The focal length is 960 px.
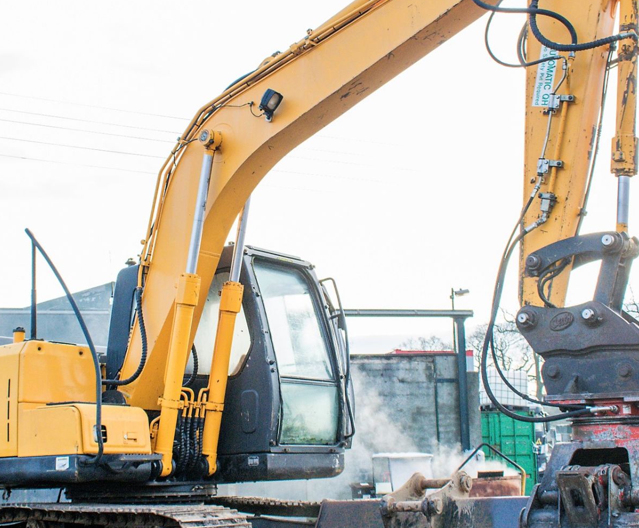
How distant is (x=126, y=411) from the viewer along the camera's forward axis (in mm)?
5823

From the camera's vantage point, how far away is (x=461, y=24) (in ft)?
17.9

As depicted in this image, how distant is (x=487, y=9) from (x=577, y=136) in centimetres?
96

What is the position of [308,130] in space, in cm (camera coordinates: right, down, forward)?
(-7, -85, 611)

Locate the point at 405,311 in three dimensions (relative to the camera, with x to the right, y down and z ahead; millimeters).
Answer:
(2121, 1170, 23974)

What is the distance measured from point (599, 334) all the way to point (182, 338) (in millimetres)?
2772

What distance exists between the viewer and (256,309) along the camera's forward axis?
20.9 feet

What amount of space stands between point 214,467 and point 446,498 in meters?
1.54

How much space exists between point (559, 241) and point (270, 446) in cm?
246

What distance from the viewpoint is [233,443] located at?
6251 millimetres

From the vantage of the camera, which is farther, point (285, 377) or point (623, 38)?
point (285, 377)

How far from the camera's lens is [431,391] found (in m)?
21.0

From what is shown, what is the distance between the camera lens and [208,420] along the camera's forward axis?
620 cm

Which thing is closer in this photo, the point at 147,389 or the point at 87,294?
the point at 147,389

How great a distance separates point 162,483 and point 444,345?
138 ft

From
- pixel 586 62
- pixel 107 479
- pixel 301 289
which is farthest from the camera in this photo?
pixel 301 289

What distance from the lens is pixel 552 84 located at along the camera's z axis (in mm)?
4836

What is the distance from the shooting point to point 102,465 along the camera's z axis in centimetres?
557

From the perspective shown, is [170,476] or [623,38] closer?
[623,38]

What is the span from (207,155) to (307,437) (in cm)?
200

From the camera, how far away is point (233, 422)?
6.27 metres

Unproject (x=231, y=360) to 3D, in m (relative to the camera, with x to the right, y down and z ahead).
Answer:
(-0.59, 0.64, 6.39)

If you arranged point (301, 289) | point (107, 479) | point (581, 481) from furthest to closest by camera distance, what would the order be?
point (301, 289), point (107, 479), point (581, 481)
